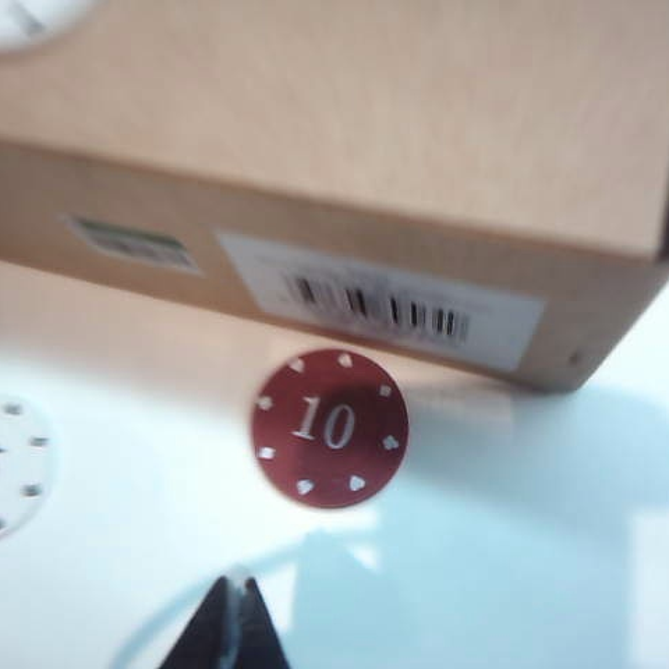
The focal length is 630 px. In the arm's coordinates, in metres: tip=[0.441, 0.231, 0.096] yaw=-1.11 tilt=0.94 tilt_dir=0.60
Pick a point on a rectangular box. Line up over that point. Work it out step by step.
Rectangular box: at (449, 181)
Where the gripper would land: (302, 581)
Gap right in the picture ≈ 0.035 m
Gap up in the picture ≈ 0.054 m
Picture right, in the arm's axes = (cos(yaw), sin(yaw)) = (cos(-1.11), sin(-1.11)) = (0.445, -0.896)
Picture up, in the arm's axes = (-sin(yaw), cos(yaw)) = (0.896, 0.445)
Move = gap right * picture right + gap up * picture up = 0.035 * (0.445, -0.896) + 0.054 * (0.896, 0.445) = (0.064, -0.007) m
New position = tip + move = (0.441, 0.231) + (0.064, -0.007) = (0.505, 0.224) m
Distance to move = sqrt(0.064^2 + (-0.007)^2) = 0.064 m
Lined up before moving (within 0.02 m)? 0.064 >= 0.02, so no
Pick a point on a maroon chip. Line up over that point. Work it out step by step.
Maroon chip: at (329, 411)
Where the gripper would land: (302, 581)
Gap right in the picture ≈ 0.007 m
Gap up in the picture ≈ 0.038 m
Picture right, in the arm's axes = (cos(yaw), sin(yaw)) = (cos(-1.11), sin(-1.11)) = (0.445, -0.896)
Picture up, in the arm's axes = (-sin(yaw), cos(yaw)) = (0.896, 0.445)
Move = gap right * picture right + gap up * picture up = 0.007 * (0.445, -0.896) + 0.038 * (0.896, 0.445) = (0.037, 0.011) m
New position = tip + move = (0.441, 0.231) + (0.037, 0.011) = (0.478, 0.242) m
Distance to move = sqrt(0.037^2 + 0.011^2) = 0.039 m
Lined up before moving (within 0.02 m)? 0.039 >= 0.02, so no
